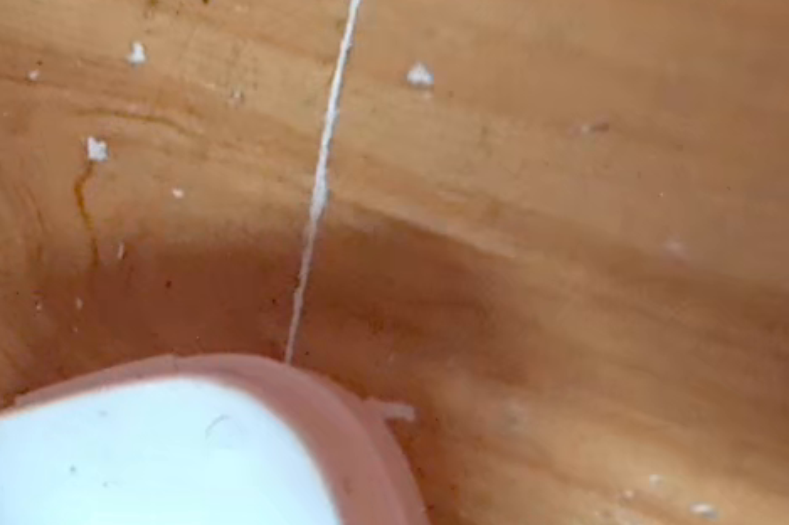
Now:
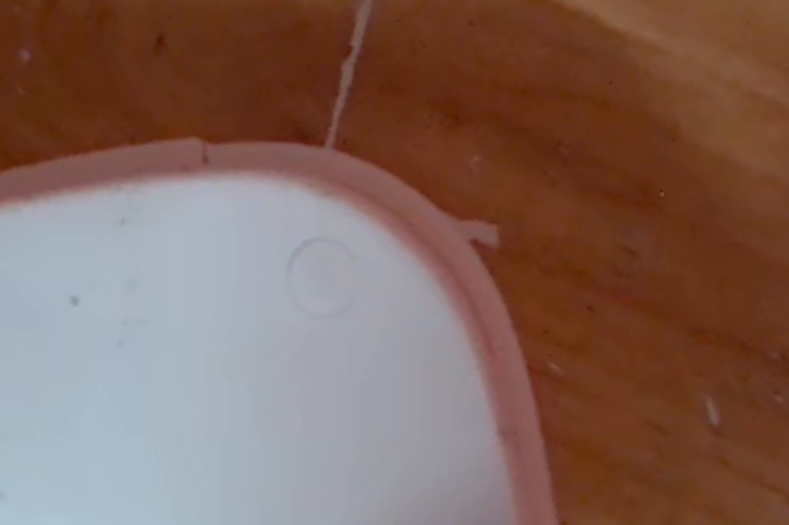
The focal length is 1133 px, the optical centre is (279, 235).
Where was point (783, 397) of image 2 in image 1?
out of view
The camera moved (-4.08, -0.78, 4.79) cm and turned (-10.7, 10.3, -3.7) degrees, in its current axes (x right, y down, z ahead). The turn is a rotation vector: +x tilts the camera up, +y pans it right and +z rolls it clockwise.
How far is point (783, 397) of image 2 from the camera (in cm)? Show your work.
Same point in image 1: out of view, so can't triangulate
Depth ≈ 13.8 cm
